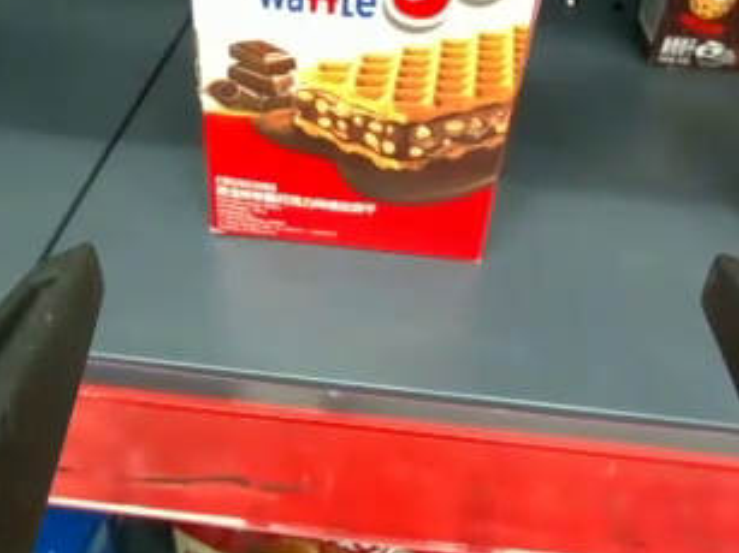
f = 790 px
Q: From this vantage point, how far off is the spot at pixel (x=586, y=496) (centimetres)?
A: Around 22.5 cm.
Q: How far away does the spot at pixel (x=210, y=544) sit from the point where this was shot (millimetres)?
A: That's 600 mm.
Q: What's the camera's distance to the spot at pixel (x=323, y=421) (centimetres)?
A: 22.5 cm, roughly.
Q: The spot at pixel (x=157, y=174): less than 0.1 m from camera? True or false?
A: false
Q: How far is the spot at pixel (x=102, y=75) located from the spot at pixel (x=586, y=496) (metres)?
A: Roughly 0.282 m in a straight line.
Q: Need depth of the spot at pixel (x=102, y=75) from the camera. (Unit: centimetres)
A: Around 36.7 cm.
